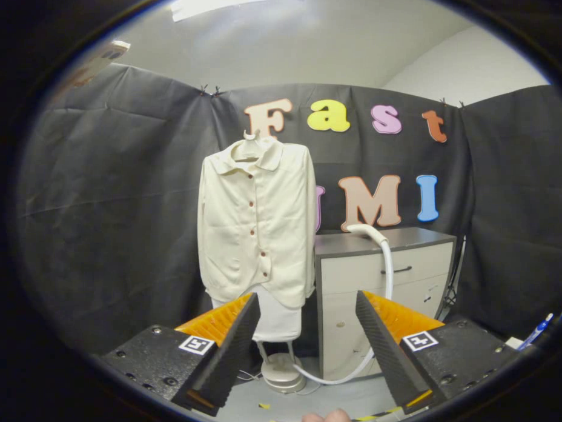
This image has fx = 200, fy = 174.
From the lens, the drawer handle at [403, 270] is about 0.526 meters away.
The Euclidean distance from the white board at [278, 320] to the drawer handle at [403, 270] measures 0.458 meters.
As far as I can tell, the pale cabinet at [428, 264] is 0.523 meters from the camera.
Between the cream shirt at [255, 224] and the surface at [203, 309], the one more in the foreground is the cream shirt at [255, 224].
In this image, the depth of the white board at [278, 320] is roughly 0.571 meters.
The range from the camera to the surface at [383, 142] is 0.932 meters.
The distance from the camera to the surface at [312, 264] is 0.633 meters.
